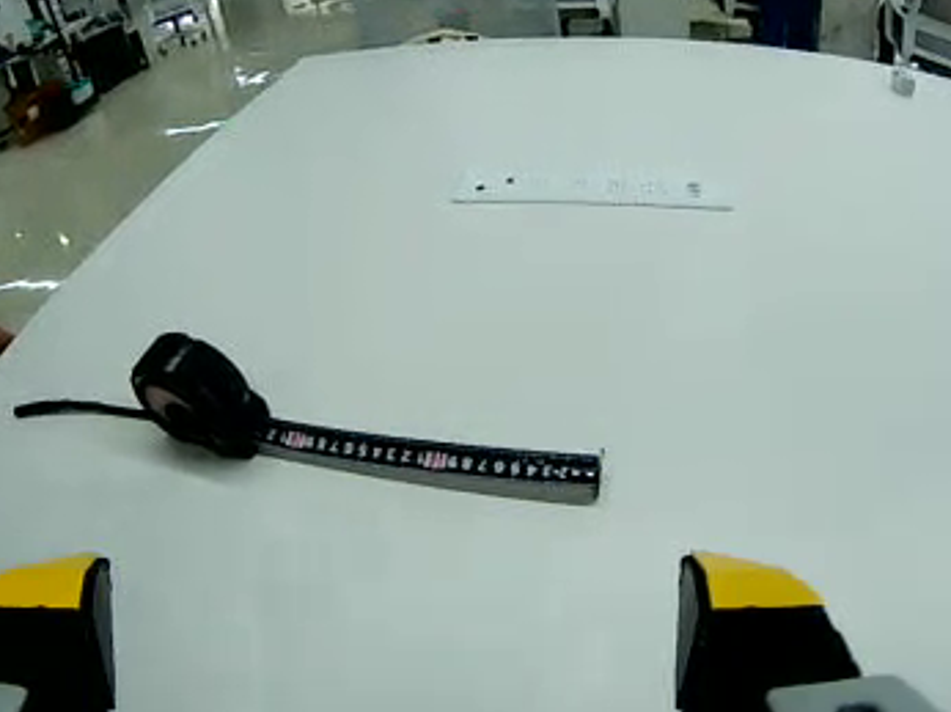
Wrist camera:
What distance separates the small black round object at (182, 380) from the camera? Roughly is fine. 0.36 m
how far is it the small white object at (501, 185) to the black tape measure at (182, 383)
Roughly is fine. 0.40 m
